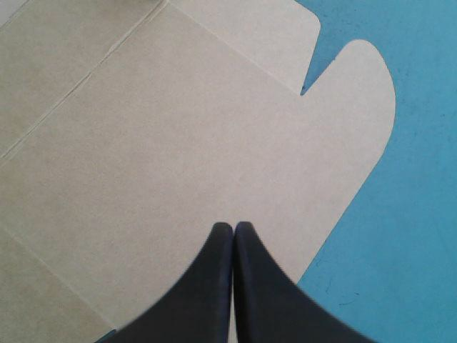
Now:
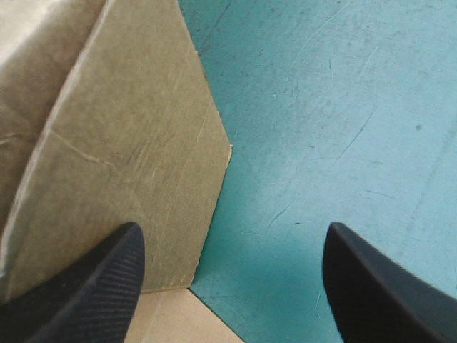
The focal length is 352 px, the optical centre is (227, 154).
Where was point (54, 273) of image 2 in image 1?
on the gripper
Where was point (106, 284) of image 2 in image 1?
on the gripper
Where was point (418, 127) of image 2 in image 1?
[303, 88]
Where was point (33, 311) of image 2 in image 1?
on the gripper
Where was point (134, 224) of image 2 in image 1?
on the gripper
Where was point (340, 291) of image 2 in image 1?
on the gripper
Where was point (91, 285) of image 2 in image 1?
on the gripper
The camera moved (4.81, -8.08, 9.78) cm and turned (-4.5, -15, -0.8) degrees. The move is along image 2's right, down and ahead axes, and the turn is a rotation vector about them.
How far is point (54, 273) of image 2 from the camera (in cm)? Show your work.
Same point in image 1: it moves with the camera, so can't triangulate
Depth by eye ≈ 9.3 cm
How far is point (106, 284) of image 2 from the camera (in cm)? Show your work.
Same point in image 1: it moves with the camera, so can't triangulate
Depth by eye ≈ 9.0 cm
